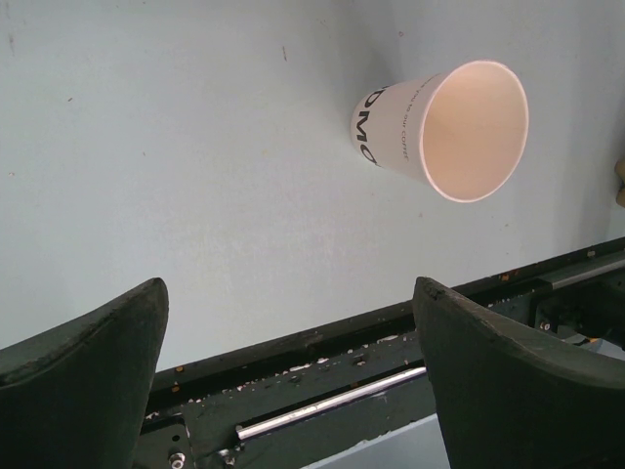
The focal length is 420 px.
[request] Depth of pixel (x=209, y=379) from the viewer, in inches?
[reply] 14.6in
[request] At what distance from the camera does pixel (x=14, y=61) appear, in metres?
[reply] 0.246m
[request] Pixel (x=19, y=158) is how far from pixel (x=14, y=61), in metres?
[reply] 0.059m
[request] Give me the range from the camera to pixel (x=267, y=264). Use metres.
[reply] 0.354m
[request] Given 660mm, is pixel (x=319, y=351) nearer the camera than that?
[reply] yes
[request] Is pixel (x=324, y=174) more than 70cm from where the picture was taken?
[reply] no
